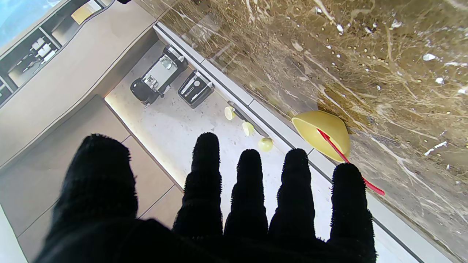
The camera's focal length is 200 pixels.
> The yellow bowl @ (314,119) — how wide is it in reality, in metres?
0.085 metres.
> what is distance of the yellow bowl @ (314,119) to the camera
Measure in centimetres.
28.0 centimetres.
